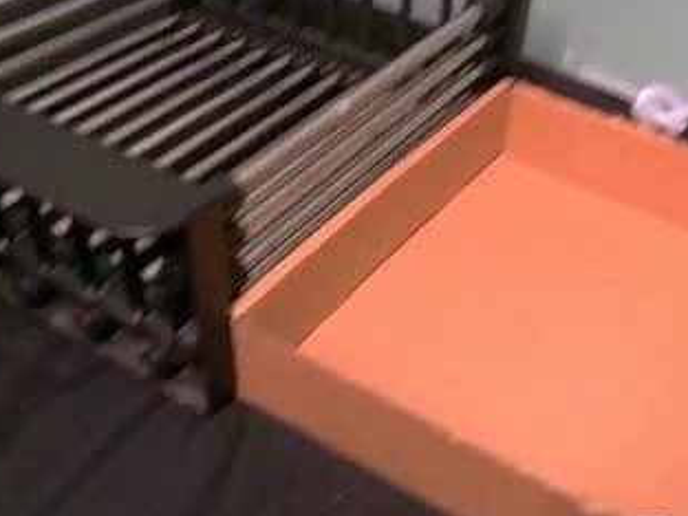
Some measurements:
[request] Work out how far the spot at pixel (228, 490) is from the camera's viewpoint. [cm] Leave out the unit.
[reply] 27.8
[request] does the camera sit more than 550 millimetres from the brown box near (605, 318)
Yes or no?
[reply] no
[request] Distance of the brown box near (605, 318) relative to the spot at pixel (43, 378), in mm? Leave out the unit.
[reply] 212
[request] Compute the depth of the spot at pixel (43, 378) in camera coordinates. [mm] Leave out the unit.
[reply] 316
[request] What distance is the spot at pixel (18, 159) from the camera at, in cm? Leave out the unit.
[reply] 26.5
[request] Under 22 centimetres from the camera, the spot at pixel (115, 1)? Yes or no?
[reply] no
